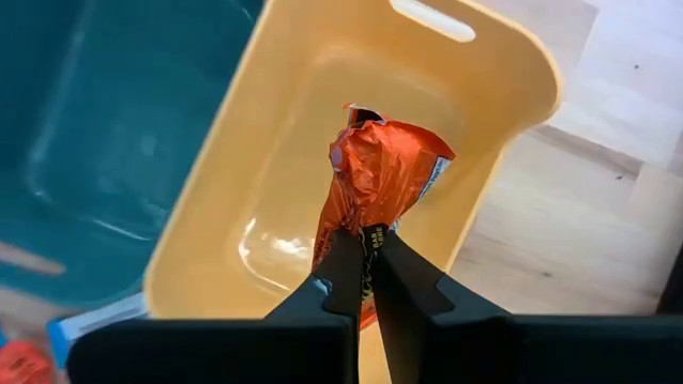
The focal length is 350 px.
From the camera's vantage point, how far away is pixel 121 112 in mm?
230

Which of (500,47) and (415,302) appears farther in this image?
(500,47)

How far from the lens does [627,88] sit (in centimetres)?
24.1

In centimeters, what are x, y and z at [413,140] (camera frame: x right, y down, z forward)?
(2.1, -1.5, 10.0)

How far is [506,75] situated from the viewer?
17.8 cm

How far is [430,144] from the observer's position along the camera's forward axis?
0.102 metres

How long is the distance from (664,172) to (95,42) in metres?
0.402

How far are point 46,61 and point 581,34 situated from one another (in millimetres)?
355

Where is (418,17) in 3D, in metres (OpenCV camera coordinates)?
(0.040, -0.092, 0.181)

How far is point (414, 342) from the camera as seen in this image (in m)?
0.067

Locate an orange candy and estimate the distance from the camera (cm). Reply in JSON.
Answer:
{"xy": [376, 183], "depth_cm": 9.7}

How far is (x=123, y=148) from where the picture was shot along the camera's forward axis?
0.232 meters

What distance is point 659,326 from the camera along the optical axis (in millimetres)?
35

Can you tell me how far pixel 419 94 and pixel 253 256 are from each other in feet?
0.510

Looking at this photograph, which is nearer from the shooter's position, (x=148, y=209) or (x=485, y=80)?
(x=485, y=80)

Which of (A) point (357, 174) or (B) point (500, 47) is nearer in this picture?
(A) point (357, 174)

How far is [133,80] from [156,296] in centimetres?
15.1

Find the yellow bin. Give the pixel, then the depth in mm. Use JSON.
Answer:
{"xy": [486, 78], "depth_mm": 189}

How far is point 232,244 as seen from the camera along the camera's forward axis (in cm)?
23.0
